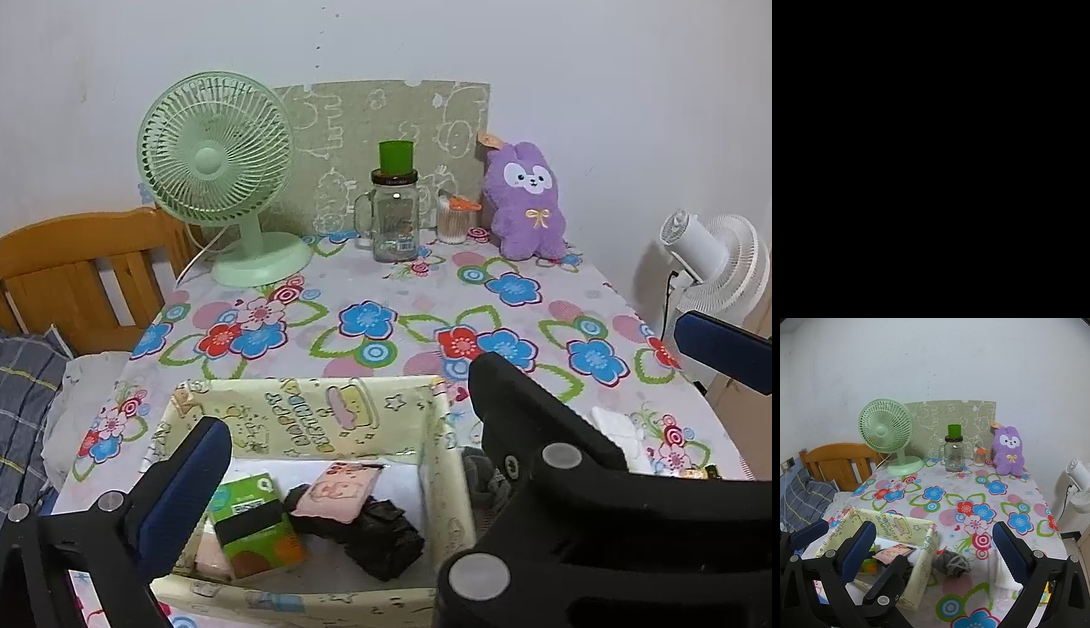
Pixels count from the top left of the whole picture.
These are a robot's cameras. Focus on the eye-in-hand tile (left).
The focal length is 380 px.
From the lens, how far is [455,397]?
374 mm

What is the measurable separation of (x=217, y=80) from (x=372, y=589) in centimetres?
52.9

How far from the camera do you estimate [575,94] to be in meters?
0.587

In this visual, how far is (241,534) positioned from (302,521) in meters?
0.045

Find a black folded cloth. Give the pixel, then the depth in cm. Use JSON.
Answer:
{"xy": [383, 543], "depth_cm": 21.9}

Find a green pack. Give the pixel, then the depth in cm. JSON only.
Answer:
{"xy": [254, 523], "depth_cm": 22.3}

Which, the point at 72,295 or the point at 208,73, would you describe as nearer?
the point at 208,73

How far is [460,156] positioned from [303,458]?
1.921 feet

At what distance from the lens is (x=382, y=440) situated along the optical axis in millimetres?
283

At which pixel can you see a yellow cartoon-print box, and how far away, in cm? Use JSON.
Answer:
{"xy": [295, 411], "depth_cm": 26.7}

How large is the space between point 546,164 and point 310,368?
1.795ft

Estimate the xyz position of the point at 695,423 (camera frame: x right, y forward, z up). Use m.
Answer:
(0.340, 0.306, -0.121)

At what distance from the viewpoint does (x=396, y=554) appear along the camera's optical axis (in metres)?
0.213

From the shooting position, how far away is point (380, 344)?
445mm

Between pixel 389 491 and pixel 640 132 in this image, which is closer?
pixel 389 491

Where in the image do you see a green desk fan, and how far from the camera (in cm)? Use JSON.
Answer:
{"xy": [214, 168], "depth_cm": 41.5}

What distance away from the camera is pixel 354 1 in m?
0.483

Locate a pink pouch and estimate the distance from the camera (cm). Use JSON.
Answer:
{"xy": [336, 491], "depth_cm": 23.7}

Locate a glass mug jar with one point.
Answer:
(396, 219)

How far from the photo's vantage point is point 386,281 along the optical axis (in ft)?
1.842

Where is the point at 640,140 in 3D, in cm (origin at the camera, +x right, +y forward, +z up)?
(55.4, 63.4, 37.6)

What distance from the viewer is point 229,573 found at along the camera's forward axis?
0.662 ft

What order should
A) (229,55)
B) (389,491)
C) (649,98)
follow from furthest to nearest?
1. (649,98)
2. (229,55)
3. (389,491)
